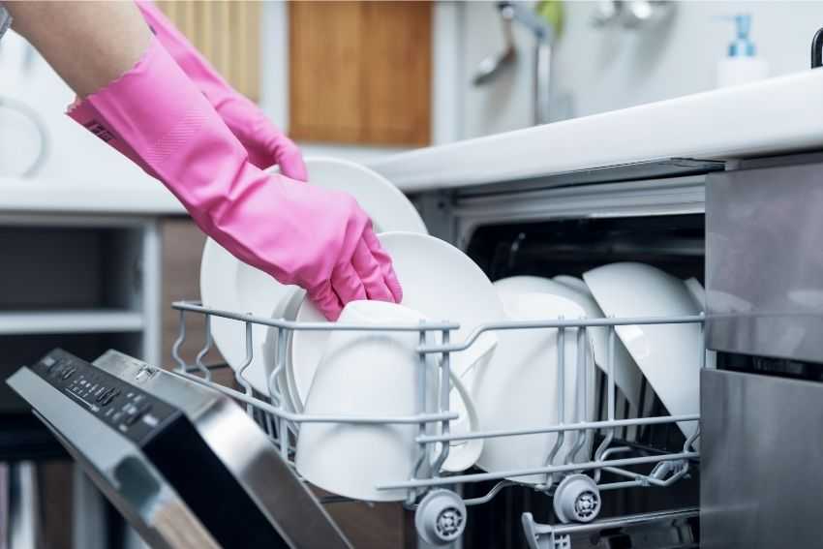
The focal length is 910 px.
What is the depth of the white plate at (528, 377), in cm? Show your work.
Edge pixels: (551, 293), (523, 483)
True size ≈ 14.6 cm
Size in pixels = √((551 − 523)² + (483 − 293)²) = 192 px
Distance = focal length × true size / size in pixels = 910 × 14.6 / 192 = 69.2 cm
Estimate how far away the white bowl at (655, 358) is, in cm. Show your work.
Edge pixels: (587, 271), (695, 434)
True size ≈ 15.1 cm
Size in pixels = √((695 − 587)² + (434 − 271)²) = 196 px
Distance = focal length × true size / size in pixels = 910 × 15.1 / 196 = 70.1 cm
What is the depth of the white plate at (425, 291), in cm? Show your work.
Edge pixels: (296, 315), (501, 315)
True size ≈ 18.0 cm
Size in pixels = 501 − 296 = 205 px
Distance = focal length × true size / size in pixels = 910 × 18.0 / 205 = 79.9 cm
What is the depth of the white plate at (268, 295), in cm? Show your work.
Edge pixels: (390, 181), (219, 353)
True size ≈ 26.9 cm
Size in pixels = √((390 − 219)² + (353 − 181)²) = 243 px
Distance = focal length × true size / size in pixels = 910 × 26.9 / 243 = 100.7 cm
